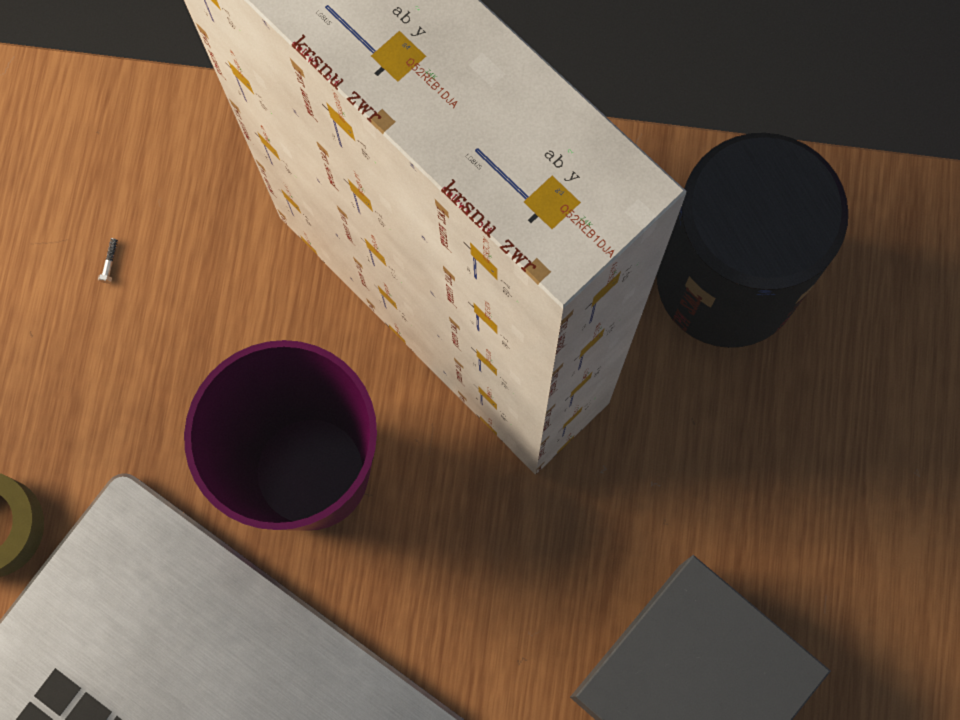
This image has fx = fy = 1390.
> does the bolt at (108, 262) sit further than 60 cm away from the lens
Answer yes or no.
yes
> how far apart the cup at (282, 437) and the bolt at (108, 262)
13.2 cm
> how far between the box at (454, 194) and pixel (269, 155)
21.7 cm
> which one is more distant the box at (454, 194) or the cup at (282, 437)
the cup
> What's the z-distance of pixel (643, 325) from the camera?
71.8 cm
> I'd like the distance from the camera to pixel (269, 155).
61.4 cm
